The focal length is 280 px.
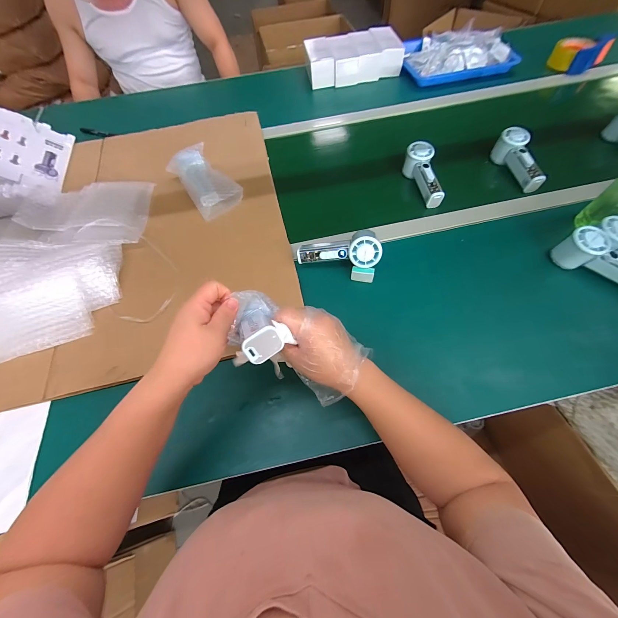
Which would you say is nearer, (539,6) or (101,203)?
(101,203)

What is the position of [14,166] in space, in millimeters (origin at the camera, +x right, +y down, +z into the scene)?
(-681, -330, 642)

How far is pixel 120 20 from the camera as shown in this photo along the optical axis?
921 millimetres

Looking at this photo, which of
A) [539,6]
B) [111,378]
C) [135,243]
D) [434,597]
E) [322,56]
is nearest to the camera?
[434,597]

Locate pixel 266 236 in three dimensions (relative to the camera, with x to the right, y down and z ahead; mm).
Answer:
(-92, -155, 599)

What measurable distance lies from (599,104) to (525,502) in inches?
49.24

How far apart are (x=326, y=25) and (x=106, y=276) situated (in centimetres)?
176.4

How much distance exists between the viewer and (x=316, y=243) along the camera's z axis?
535 millimetres

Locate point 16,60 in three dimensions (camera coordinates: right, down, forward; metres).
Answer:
(-1.531, -1.301, 1.452)

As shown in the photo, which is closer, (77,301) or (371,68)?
(77,301)

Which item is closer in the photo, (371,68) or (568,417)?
(568,417)

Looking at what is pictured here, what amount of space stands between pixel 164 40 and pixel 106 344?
116.9cm

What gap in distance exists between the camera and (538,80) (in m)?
0.85

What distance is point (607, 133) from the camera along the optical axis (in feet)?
2.30

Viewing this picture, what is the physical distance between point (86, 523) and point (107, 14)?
1.42 meters

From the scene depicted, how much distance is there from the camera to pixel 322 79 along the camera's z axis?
33.50 inches

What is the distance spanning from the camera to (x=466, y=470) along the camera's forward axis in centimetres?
31.4

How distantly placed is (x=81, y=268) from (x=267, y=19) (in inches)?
81.12

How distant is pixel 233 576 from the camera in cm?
20.6

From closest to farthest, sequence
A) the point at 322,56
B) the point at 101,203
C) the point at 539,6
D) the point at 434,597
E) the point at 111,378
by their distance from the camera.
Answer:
the point at 434,597
the point at 111,378
the point at 101,203
the point at 322,56
the point at 539,6

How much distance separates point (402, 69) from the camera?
855 mm

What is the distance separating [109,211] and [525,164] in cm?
92.3

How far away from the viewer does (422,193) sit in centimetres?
60.0
